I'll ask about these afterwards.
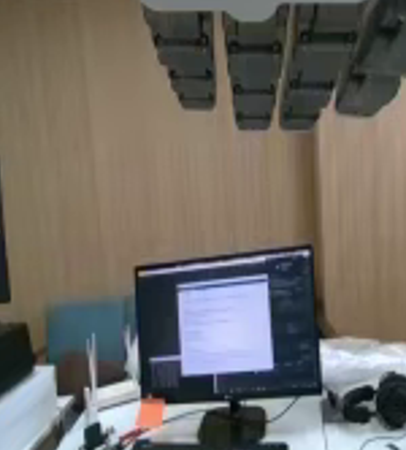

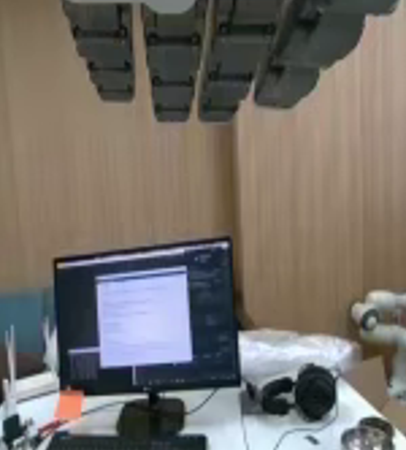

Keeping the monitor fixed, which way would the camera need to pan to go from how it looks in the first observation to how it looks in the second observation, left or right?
right

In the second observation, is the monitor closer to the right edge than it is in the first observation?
no

